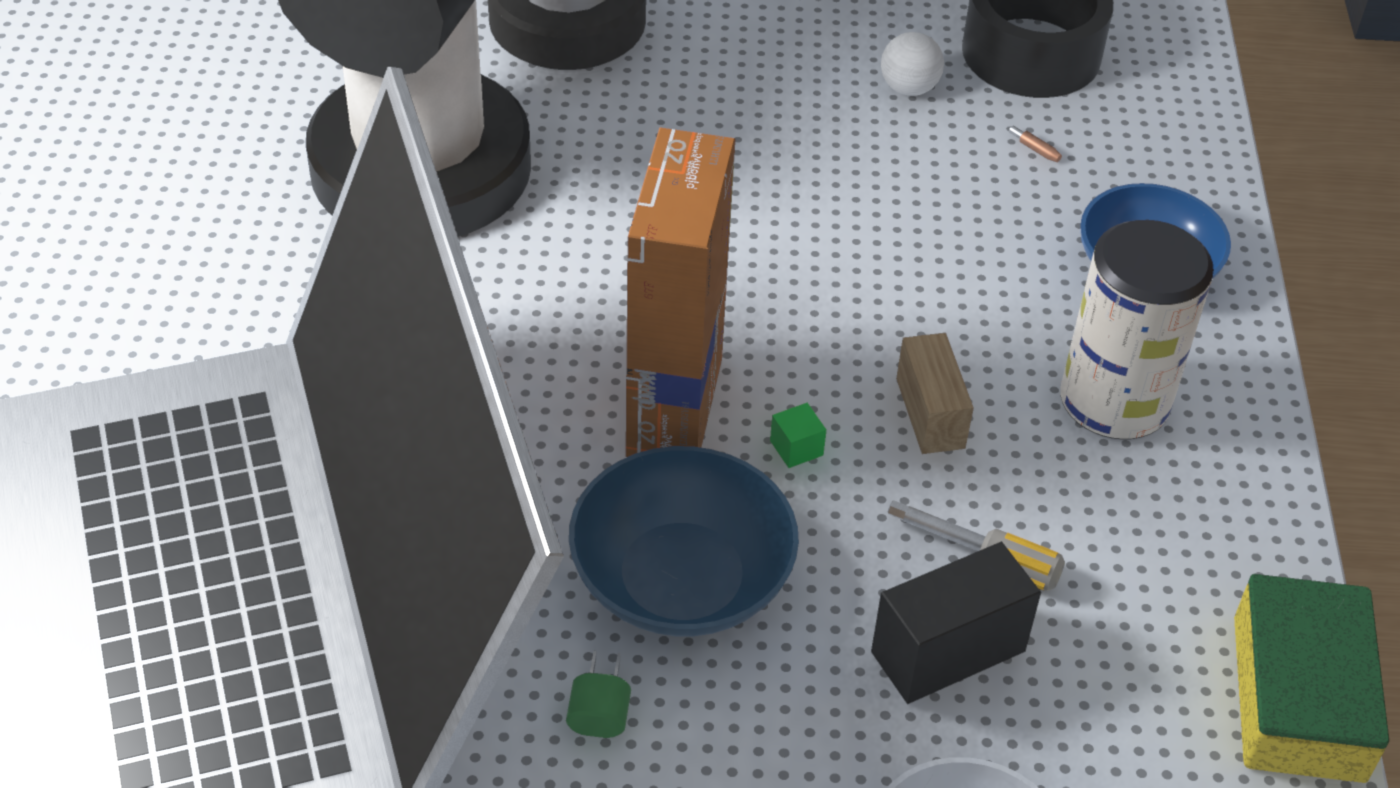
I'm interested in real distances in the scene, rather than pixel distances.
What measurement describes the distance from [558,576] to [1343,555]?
1206 millimetres

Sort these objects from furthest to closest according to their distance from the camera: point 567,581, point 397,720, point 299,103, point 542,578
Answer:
1. point 299,103
2. point 567,581
3. point 397,720
4. point 542,578

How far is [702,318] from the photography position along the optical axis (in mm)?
1075

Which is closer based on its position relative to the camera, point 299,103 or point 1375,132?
point 299,103

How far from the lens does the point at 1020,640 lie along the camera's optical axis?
1.078m

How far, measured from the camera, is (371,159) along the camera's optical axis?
3.591 feet

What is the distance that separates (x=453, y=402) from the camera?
972mm

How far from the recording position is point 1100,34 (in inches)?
54.27

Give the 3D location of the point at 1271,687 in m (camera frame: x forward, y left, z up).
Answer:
(1.034, -0.291, -0.149)

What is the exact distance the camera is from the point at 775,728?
1.054m

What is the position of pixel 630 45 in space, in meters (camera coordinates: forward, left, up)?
(1.410, 0.048, 0.242)

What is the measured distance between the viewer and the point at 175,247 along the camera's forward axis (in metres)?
1.274

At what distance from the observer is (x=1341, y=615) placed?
41.94 inches

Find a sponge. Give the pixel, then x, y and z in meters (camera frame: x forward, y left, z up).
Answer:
[1310, 679], at (1.038, -0.312, -0.146)

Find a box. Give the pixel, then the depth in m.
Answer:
(677, 289), 1.062 m

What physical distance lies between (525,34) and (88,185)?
305mm

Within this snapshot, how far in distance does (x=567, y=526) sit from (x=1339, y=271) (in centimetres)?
147.2

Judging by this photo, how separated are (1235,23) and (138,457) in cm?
188.7

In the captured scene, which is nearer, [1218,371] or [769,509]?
[769,509]
